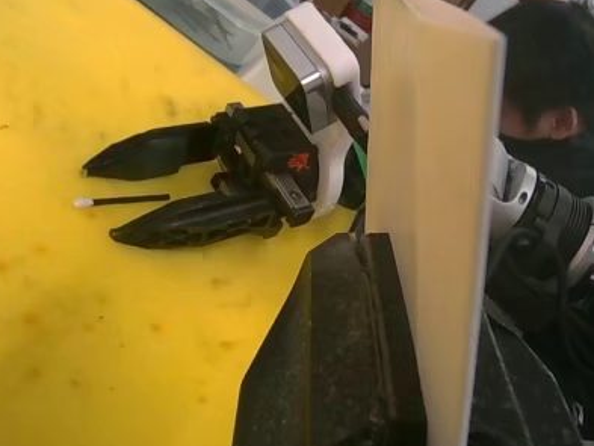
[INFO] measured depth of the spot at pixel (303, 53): 25.1 centimeters
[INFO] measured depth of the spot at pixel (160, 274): 25.9 centimeters
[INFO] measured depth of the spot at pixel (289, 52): 25.1 centimeters
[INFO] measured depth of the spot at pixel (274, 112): 30.4 centimeters
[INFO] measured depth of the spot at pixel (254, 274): 29.6 centimeters
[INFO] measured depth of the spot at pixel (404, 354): 6.2 centimeters
